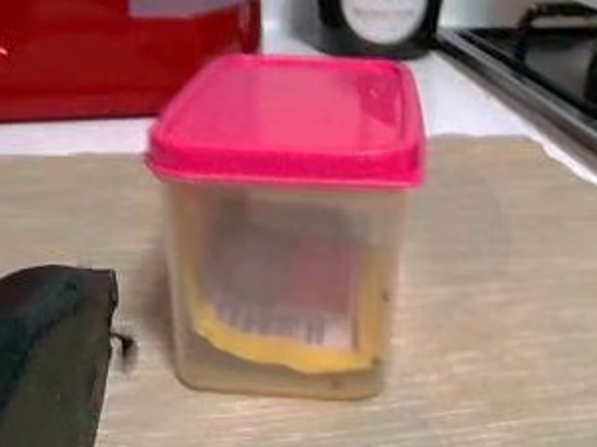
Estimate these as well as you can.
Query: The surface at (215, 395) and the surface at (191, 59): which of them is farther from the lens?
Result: the surface at (191, 59)
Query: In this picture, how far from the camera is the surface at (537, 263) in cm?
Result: 25.6 centimetres
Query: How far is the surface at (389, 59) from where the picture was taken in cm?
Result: 52.6 centimetres
